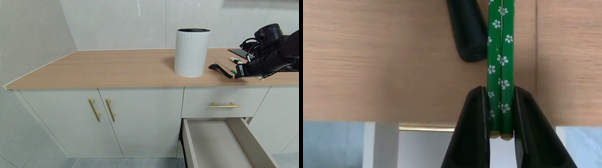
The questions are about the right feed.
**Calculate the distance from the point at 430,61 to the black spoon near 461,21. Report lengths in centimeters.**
3.1 cm.

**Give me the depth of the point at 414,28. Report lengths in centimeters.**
14.9 cm.

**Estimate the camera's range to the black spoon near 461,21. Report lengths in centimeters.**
14.1 cm.

